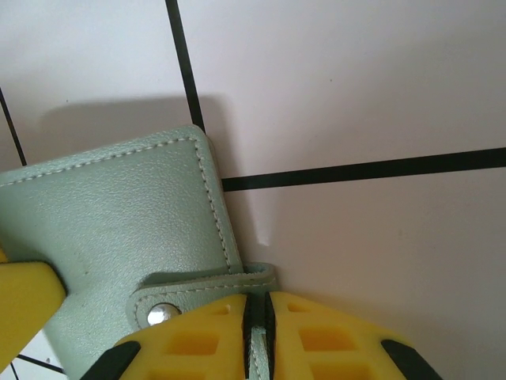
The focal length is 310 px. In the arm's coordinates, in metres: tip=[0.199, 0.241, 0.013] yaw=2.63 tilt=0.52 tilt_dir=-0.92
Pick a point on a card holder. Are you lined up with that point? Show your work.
Card holder: pixel (118, 214)
Going straight down, the gripper lands at: (259, 308)
Error right in the picture ≈ -0.046 m
Error up in the picture ≈ 0.026 m
Picture right, in the arm's axes = (cos(yaw), sin(yaw)) = (cos(2.63), sin(2.63)) = (-0.872, 0.490)
Picture up, in the arm's axes = (-sin(yaw), cos(yaw)) = (-0.490, -0.872)
Move = error right · picture right + error up · picture up = -0.046 · (-0.872, 0.490) + 0.026 · (-0.490, -0.872) = (0.027, -0.045) m
Target = tip + move = (0.199, 0.241) + (0.027, -0.045) = (0.226, 0.196) m
Distance to move = √(0.027² + (-0.045)²) = 0.052 m
Lined up (within 0.02 m)? 0.052 ≥ 0.02, so no
